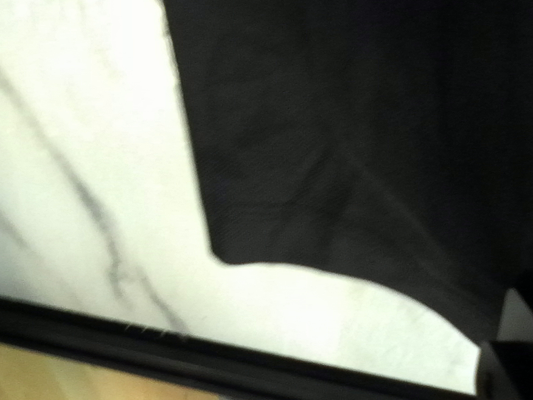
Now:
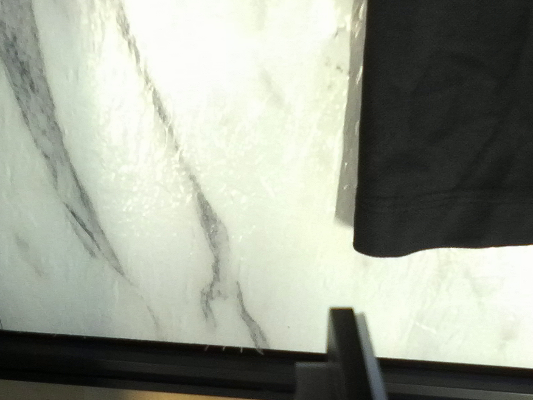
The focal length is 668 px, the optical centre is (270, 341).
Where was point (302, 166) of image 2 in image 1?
[169, 152]
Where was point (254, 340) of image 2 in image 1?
[173, 325]
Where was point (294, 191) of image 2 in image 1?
[168, 179]
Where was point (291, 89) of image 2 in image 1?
[130, 64]
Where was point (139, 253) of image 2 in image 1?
[33, 228]
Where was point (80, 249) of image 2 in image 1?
out of view
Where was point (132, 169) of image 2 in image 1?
out of view
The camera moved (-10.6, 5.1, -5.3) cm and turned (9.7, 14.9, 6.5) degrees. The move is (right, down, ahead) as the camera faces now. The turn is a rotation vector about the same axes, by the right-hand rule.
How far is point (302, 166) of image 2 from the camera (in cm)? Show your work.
Same point in image 1: (169, 152)
Lens distortion: small
Without the rotation = (169, 152) rotated by (-9.7, -14.9, -6.5) degrees = (-30, 283)
Disparity in x = -30 - 302 = -332 px
Pixels from centre = -30 - 270 = -300 px
Depth = (focal length * move right - pixels from centre * move ahead) / disparity = (668 * (-10.6) - (-300) * (-5.3)) / (-332) = (-7080.8 - 1590) / (-332) = -8670.8 / (-332) = 26.1 cm
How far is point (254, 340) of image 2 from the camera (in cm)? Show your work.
Same point in image 1: (173, 325)
Lens distortion: small
Without the rotation = (173, 325) rotated by (-9.7, -14.9, -6.5) degrees = (-13, 465)
Disparity in x = -13 - 254 = -267 px
Pixels from centre = -13 - 270 = -283 px
Depth = (focal length * move right - pixels from centre * move ahead) / disparity = (668 * (-10.6) - (-283) * (-5.3)) / (-267) = (-7080.8 - 1499.9) / (-267) = -8580.7 / (-267) = 32.1 cm
